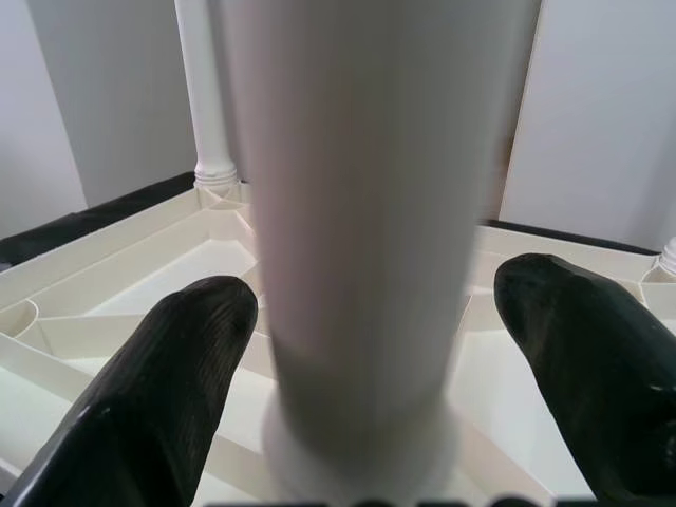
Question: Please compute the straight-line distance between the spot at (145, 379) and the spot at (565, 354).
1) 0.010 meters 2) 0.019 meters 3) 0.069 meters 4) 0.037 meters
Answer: 3

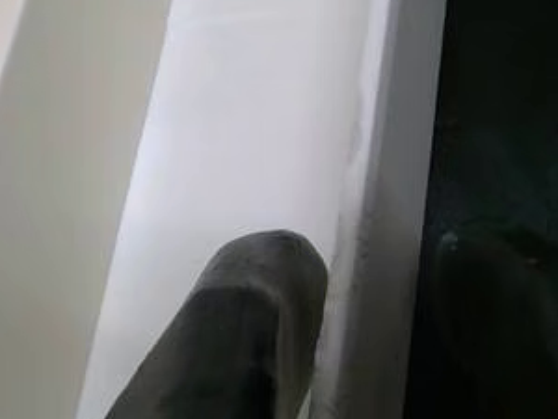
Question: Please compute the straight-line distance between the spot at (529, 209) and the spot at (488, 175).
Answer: 0.007 meters

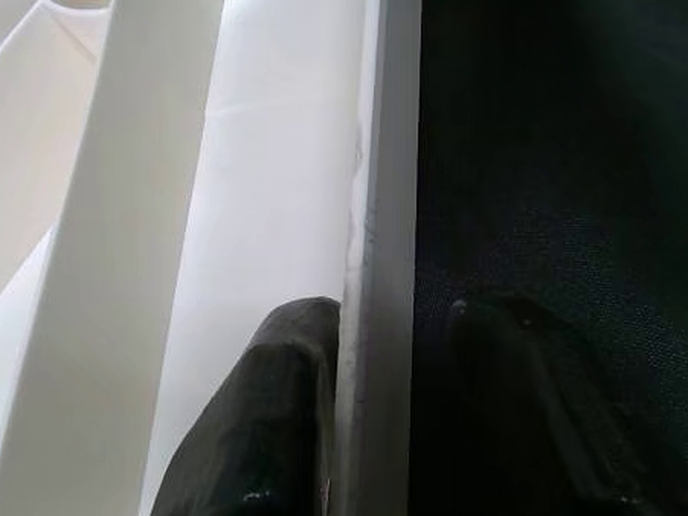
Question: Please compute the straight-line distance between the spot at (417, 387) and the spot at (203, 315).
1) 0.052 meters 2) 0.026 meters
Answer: 1

